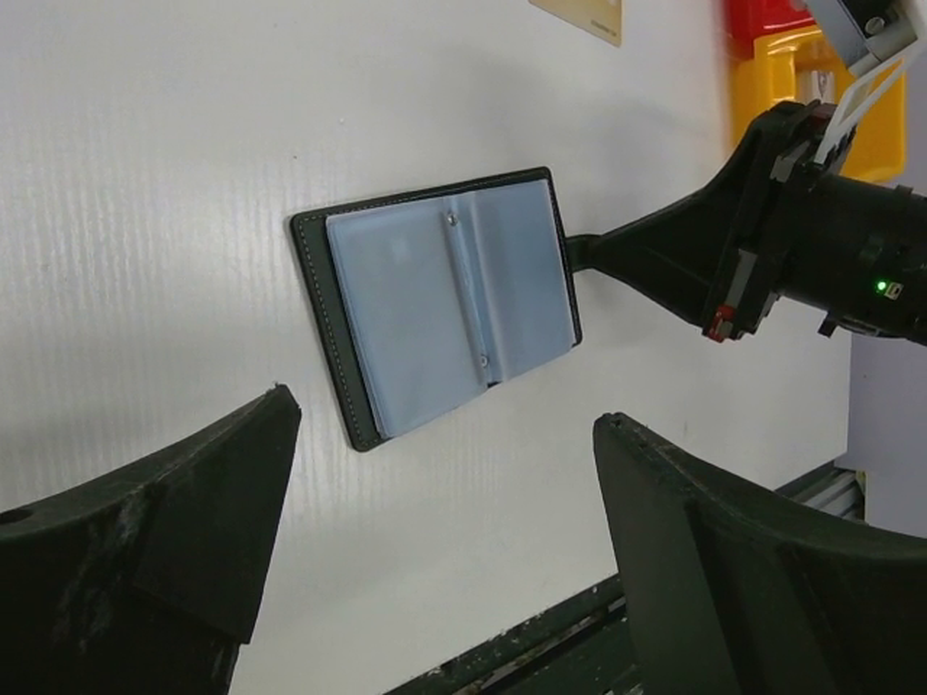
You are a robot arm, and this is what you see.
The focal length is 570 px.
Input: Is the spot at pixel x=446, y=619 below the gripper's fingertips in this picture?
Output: yes
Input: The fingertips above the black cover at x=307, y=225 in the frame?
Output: no
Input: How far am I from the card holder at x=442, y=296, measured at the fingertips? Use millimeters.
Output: roughly 124mm
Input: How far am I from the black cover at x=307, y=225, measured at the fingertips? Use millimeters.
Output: roughly 118mm
